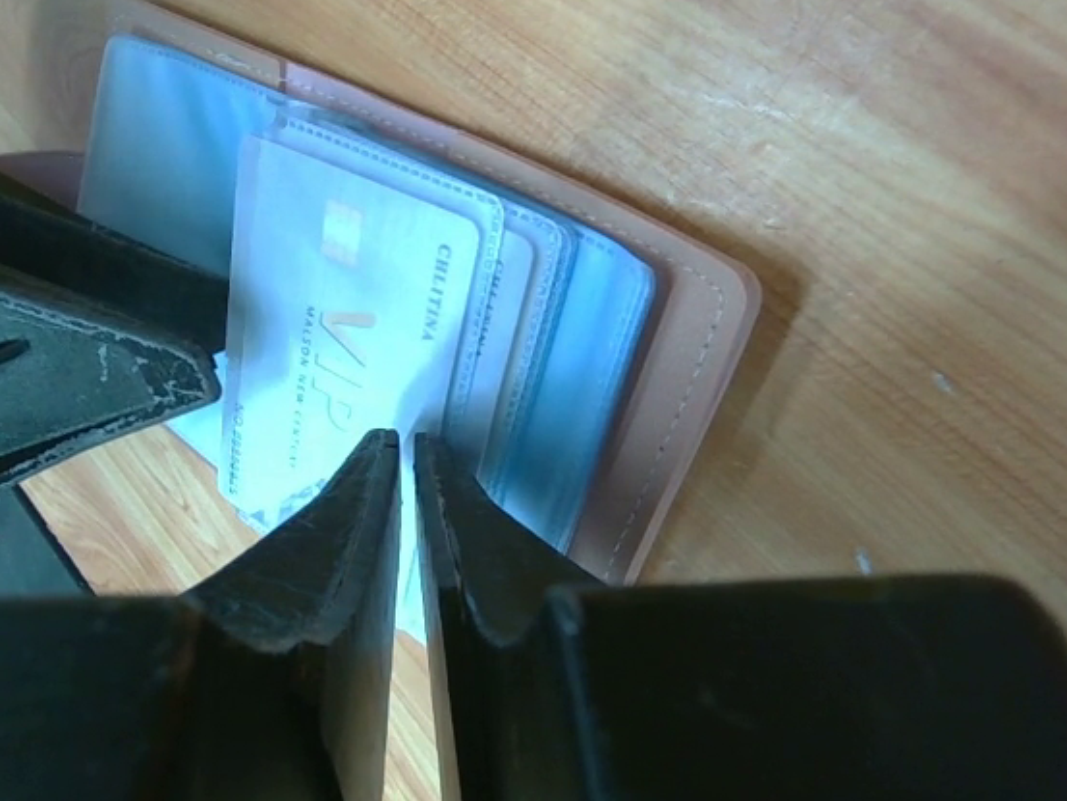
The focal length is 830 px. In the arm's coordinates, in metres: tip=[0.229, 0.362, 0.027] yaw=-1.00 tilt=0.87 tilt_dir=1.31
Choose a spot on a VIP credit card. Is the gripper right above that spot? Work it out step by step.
VIP credit card: at (352, 265)
Spot straight below the gripper: (445, 425)
Error right in the picture: about -0.009 m
Error up in the picture: about 0.032 m
Picture right, in the arm's axes = (cos(yaw), sin(yaw)) = (cos(-1.00), sin(-1.00)) = (0.540, -0.841)
Picture up, in the arm's axes = (-sin(yaw), cos(yaw)) = (0.841, 0.540)
Move = error right * picture right + error up * picture up = -0.009 * (0.540, -0.841) + 0.032 * (0.841, 0.540) = (0.022, 0.025) m
Goal = tip + move = (0.229, 0.362) + (0.022, 0.025) = (0.251, 0.387) m
Distance to move = sqrt(0.022^2 + 0.025^2) = 0.033 m
Lined up (within 0.02 m)? 0.033 >= 0.02, so no
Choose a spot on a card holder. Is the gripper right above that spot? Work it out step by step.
Card holder: at (703, 288)
Spot straight below the gripper: (445, 425)
Error right in the picture: about 0.049 m
Error up in the picture: about 0.032 m
Picture right, in the arm's axes = (cos(yaw), sin(yaw)) = (cos(-1.00), sin(-1.00)) = (0.540, -0.841)
Picture up, in the arm's axes = (-sin(yaw), cos(yaw)) = (0.841, 0.540)
Move = error right * picture right + error up * picture up = 0.049 * (0.540, -0.841) + 0.032 * (0.841, 0.540) = (0.053, -0.024) m
Goal = tip + move = (0.229, 0.362) + (0.053, -0.024) = (0.282, 0.338) m
Distance to move = sqrt(0.053^2 + (-0.024)^2) = 0.058 m
Lined up (within 0.02 m)? 0.058 >= 0.02, so no
